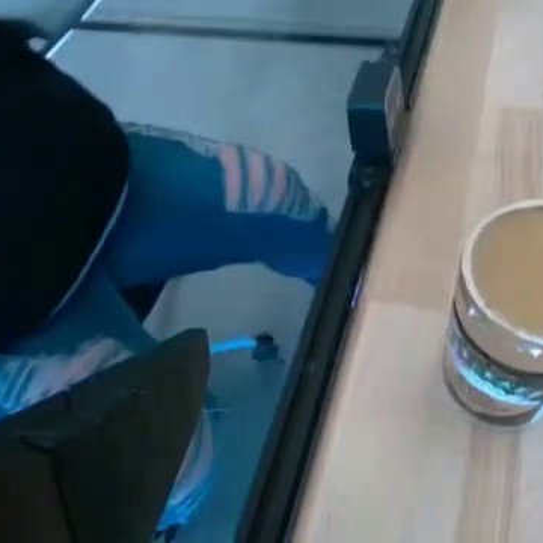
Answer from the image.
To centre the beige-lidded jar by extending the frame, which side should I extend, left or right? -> right
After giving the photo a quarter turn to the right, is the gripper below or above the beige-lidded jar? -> above
